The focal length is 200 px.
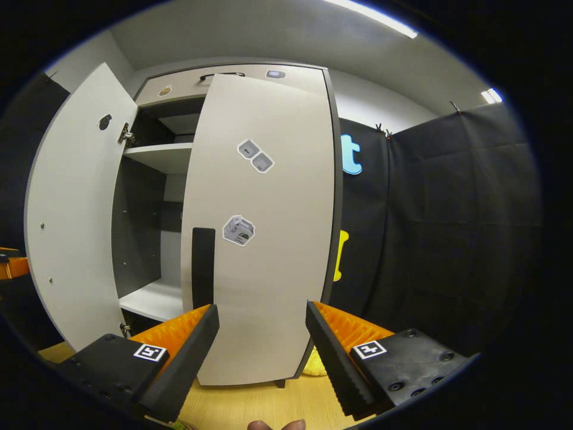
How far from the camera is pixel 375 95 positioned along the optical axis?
126.9 centimetres

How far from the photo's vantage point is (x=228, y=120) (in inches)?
11.91

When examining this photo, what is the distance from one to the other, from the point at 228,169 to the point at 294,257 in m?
0.20

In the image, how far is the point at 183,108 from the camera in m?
0.37

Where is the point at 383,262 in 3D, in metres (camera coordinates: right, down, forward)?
(0.608, 0.320, 1.040)

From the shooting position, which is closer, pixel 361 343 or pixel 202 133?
pixel 361 343

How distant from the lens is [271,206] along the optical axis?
31.2 cm

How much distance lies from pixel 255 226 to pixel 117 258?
1.229 ft

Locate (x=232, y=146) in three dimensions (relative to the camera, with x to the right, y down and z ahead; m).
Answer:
(-0.090, -0.135, 0.301)

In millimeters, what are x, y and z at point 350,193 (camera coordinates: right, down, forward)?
(366, -140, 1044)

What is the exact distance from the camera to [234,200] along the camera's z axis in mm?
298

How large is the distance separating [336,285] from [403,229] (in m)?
0.53

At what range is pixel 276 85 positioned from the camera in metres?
0.34

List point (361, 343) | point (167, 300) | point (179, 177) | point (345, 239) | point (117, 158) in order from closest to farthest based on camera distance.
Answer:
point (361, 343) → point (117, 158) → point (167, 300) → point (179, 177) → point (345, 239)

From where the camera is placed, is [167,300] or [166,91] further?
[167,300]

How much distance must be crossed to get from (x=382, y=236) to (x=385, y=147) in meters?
0.67

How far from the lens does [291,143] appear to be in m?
0.33

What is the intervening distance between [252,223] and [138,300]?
0.42 m

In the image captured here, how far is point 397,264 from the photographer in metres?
0.93

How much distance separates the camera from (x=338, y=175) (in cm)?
34.9

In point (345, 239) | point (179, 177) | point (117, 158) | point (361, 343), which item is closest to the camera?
point (361, 343)

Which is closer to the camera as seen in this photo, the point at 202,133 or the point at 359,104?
the point at 202,133

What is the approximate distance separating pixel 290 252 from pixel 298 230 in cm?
4.4
